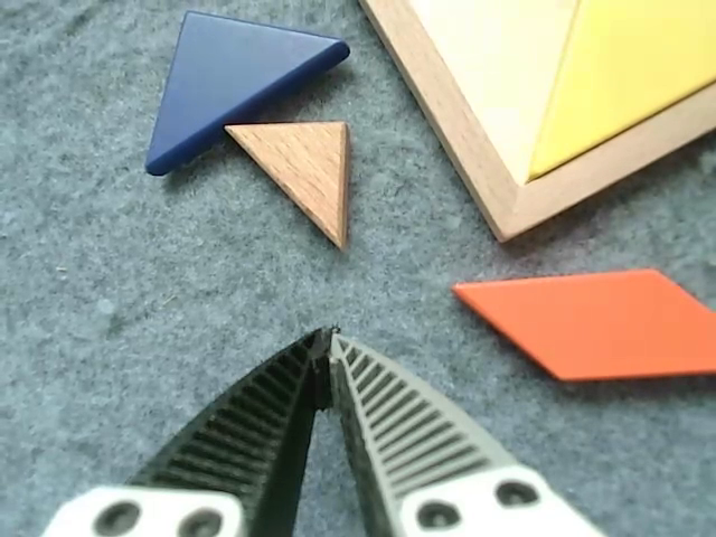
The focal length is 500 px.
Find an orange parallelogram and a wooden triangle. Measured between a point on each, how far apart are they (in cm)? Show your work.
Orange parallelogram: at (610, 324), depth ≈ 11.9 cm
Wooden triangle: at (304, 156), depth ≈ 13.4 cm
Gap across the image ≈ 8.5 cm
Depth gap = 13.4 − 11.9 = 1.5 cm
Straight-line distance = √(gap across the image² + depth gap²) = √(8.5² + 1.5²) = 8.6 cm
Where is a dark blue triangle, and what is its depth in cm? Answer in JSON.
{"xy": [232, 66], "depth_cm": 13.8}
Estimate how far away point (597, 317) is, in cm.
12.0
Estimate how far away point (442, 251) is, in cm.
13.6
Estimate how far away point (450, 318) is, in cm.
13.4
